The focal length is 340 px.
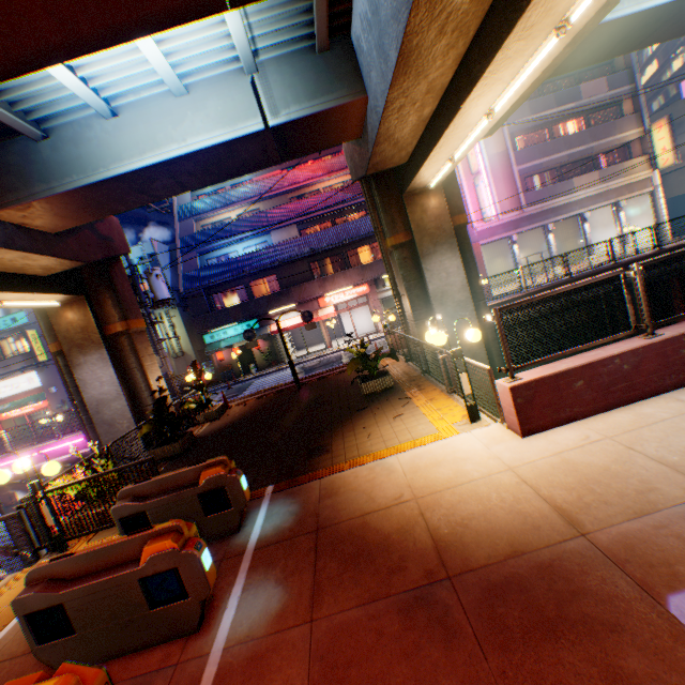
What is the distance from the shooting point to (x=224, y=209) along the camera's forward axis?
93.9 feet

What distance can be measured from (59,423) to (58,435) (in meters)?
0.56

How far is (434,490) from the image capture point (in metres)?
5.13

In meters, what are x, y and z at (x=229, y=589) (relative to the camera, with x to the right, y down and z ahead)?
(-1.46, 3.20, 4.44)

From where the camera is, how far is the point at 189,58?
7492mm

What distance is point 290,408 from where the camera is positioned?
12.4 meters

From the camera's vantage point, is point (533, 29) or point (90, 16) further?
point (533, 29)

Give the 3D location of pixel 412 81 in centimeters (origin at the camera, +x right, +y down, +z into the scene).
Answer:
(139, -518, 680)

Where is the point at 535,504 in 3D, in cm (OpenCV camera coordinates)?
(239, 201, 424)

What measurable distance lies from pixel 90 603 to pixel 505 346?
6602mm

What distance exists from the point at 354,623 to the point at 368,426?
505 centimetres

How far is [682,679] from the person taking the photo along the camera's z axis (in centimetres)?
231

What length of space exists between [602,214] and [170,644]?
4070cm

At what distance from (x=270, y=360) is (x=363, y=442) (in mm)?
21132

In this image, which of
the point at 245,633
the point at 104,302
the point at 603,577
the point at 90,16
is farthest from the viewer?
the point at 104,302

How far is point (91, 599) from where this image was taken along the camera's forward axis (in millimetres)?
3855

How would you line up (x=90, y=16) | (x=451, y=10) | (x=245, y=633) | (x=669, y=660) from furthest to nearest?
(x=451, y=10) → (x=90, y=16) → (x=245, y=633) → (x=669, y=660)

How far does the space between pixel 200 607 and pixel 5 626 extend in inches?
150

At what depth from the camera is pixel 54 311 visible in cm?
1291

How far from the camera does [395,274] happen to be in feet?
47.9

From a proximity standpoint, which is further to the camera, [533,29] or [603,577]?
[533,29]

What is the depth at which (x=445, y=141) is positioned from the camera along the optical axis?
8.80 m

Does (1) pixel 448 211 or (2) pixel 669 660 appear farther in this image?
(1) pixel 448 211
